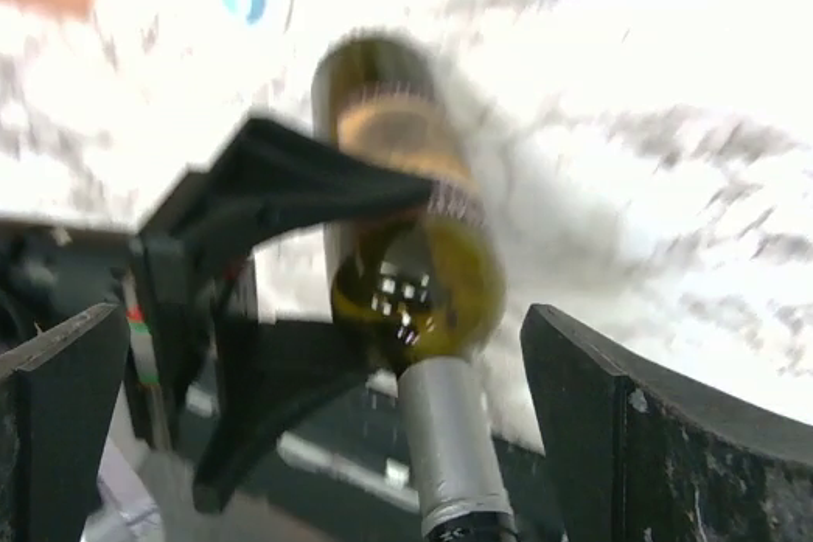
**After a 20 cm push forward along its pointing axis, is the end effector still shy of the held bottle at (411, 230)?
Options: No | Yes**
No

**how much do we shift the wrist sideways to center the fingers on the held bottle at (411, 230)
Options: left: 2.9 cm | right: 2.9 cm**
right: 2.9 cm

